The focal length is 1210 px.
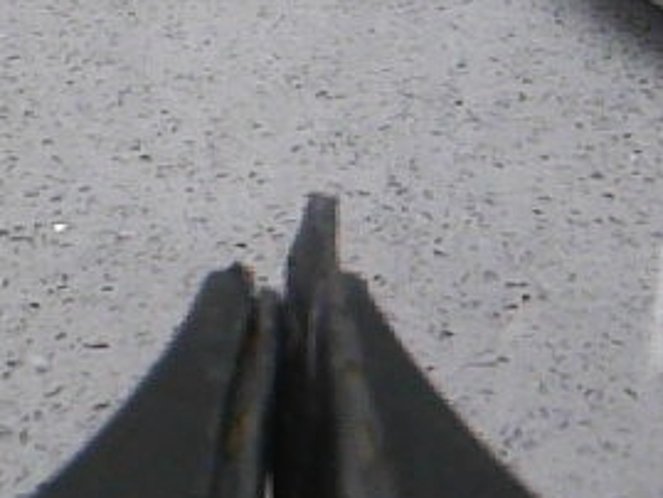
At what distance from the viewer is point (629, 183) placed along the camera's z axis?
265mm

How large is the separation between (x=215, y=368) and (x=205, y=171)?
0.166m

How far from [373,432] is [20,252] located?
0.160m

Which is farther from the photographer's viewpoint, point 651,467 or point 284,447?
point 651,467

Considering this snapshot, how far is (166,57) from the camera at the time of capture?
29.8 centimetres

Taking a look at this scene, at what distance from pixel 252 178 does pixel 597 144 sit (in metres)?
0.081

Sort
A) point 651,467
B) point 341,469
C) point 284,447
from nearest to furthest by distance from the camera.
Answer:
point 341,469 → point 284,447 → point 651,467

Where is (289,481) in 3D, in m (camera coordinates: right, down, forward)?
(-0.004, 0.019, 0.105)

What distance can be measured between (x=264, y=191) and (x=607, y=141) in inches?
3.25

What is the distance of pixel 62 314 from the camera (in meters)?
0.218

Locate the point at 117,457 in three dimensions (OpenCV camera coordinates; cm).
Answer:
(-1.4, 1.3, 7.9)

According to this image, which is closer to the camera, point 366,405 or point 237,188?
point 366,405

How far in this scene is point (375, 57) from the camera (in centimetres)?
30.6

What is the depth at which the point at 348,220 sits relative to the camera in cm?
24.7

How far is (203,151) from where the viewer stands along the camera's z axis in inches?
10.39

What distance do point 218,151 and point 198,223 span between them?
27 millimetres

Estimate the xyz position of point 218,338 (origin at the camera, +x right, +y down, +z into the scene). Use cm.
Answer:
(-0.9, 0.7, 10.1)

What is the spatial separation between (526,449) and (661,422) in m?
0.025

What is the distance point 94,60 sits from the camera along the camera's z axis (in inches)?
11.60

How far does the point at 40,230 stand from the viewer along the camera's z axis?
0.237 metres

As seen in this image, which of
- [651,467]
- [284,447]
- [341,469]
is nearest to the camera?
[341,469]

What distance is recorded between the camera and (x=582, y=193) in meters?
0.260
